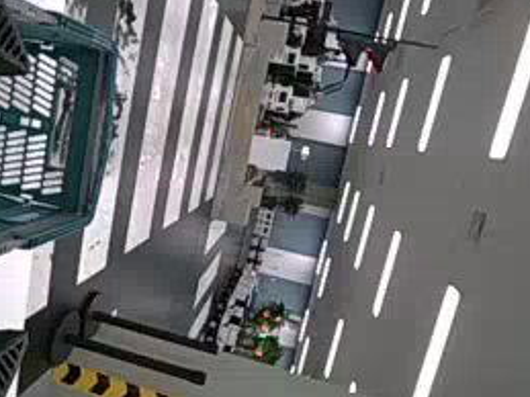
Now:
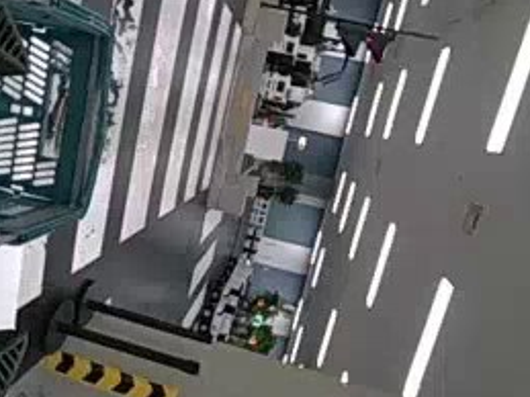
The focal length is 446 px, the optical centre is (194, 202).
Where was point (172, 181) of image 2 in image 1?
[176, 192]
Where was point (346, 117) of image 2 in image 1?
[349, 126]
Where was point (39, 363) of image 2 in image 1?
[46, 374]
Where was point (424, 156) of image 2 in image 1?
[428, 164]
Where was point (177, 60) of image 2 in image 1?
[179, 73]
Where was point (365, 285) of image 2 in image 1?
[371, 295]
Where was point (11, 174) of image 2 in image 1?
[20, 184]
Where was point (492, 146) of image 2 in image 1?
[495, 153]
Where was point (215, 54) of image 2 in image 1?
[217, 66]
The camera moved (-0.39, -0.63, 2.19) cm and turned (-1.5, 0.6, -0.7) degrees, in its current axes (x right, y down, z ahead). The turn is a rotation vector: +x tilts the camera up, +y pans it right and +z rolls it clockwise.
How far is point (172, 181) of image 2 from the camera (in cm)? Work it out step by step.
In image 1: (176, 192)
Lens distortion: small
With the camera's turn undone = (176, 192) rotated by (1.5, -0.6, 0.7) degrees = (171, 180)
Disparity in x = 171 - 172 = -1 px, too small to triangulate
Depth ≈ 450.3 cm
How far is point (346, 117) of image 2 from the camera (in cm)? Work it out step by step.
In image 1: (349, 126)
Lens distortion: small
With the camera's turn undone = (349, 126) rotated by (1.5, -0.6, 0.7) degrees = (345, 116)
Disparity in x = 345 - 346 = -1 px, too small to triangulate
Depth ≈ 1459.0 cm
